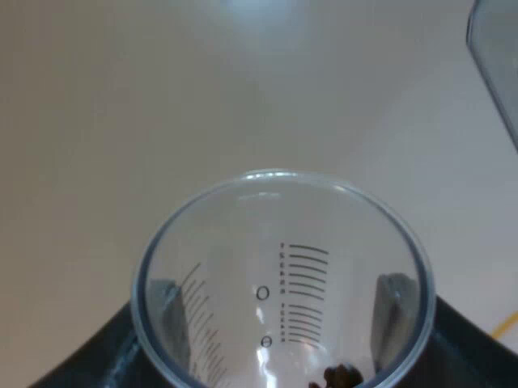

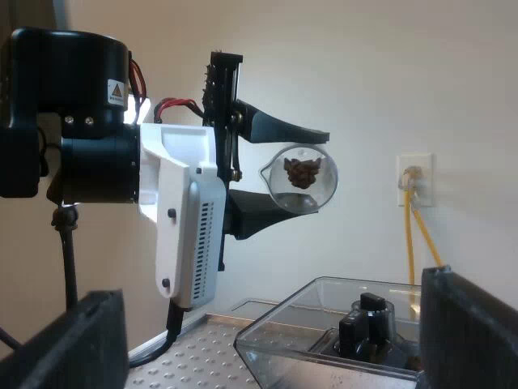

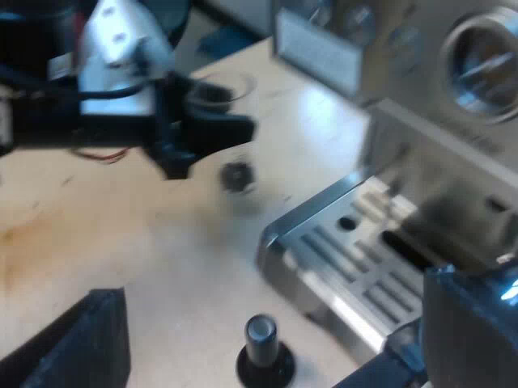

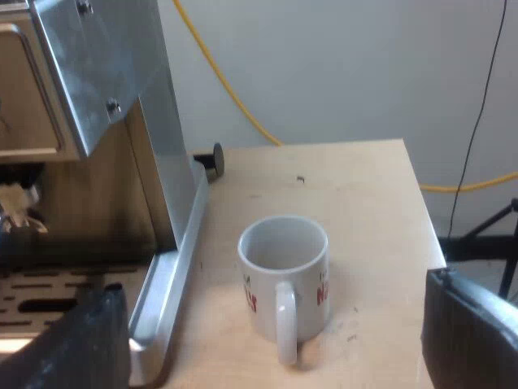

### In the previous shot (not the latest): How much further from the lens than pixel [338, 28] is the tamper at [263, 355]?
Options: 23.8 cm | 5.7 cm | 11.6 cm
11.6 cm

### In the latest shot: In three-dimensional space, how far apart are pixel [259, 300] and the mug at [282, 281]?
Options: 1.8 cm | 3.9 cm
3.9 cm

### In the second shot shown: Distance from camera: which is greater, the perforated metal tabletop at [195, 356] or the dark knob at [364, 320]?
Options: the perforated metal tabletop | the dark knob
the perforated metal tabletop

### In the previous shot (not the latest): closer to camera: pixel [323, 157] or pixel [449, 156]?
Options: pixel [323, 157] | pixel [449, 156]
pixel [449, 156]

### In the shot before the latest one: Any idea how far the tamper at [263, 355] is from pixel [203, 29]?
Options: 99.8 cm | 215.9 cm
215.9 cm

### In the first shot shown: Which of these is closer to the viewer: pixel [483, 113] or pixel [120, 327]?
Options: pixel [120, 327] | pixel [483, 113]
pixel [120, 327]

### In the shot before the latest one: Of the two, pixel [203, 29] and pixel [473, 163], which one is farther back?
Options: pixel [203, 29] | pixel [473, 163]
pixel [203, 29]

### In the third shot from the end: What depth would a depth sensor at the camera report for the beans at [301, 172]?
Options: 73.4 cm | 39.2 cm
39.2 cm

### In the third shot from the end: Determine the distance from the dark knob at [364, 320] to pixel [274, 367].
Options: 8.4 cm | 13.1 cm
8.4 cm

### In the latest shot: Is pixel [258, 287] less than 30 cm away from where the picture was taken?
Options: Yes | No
No

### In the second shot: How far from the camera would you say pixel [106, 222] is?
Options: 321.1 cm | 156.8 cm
156.8 cm

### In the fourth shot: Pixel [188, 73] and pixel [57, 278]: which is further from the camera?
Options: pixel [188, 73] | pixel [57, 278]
pixel [188, 73]

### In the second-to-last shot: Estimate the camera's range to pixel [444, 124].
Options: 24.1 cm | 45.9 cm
24.1 cm

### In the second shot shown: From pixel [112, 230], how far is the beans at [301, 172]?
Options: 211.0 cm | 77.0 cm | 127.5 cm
127.5 cm

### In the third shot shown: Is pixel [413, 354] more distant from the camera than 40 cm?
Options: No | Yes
No

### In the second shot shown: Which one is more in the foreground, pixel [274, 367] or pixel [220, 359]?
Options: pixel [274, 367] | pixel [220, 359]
pixel [274, 367]

